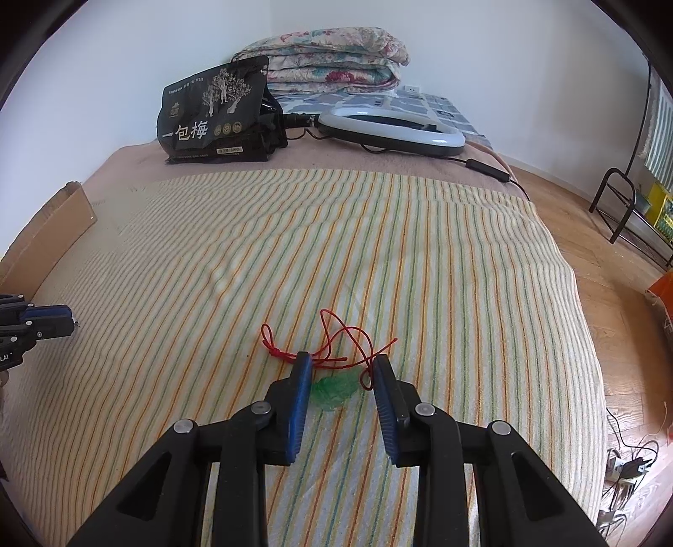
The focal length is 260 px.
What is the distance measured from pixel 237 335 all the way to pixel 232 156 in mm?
291

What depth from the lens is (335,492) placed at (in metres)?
0.091

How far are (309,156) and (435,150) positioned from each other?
0.569ft

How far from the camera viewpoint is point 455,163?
0.308 meters

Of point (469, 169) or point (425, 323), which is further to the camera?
point (469, 169)

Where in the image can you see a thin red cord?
(340, 359)

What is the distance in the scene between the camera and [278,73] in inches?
30.24

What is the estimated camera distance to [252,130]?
0.275 meters

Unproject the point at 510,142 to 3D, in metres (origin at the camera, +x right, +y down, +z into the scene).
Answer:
(1.037, -0.904, 1.106)

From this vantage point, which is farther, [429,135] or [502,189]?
[429,135]

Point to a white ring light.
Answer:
(391, 128)

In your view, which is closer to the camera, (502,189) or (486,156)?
(502,189)

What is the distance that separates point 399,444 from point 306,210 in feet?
0.626

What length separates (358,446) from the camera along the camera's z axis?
0.348 feet

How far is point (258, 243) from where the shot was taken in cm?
18.9

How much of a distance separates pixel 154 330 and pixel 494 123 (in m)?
1.708

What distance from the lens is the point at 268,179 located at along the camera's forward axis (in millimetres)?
261

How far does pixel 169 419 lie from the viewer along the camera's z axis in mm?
109

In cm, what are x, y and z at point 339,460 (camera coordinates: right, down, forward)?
(0.1, 7.8, 10.2)
